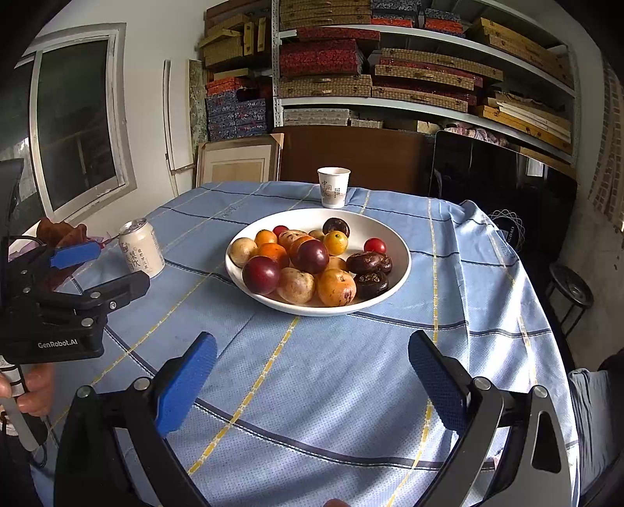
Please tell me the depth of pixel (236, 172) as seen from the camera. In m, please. approx. 1.395 m
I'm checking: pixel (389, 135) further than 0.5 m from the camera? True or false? true
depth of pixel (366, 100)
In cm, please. approx. 103.9 cm
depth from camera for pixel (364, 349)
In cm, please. approx. 23.2 cm
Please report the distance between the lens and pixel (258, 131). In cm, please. approx. 138.1 cm
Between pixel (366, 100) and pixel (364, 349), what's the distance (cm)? approx. 128.2 cm
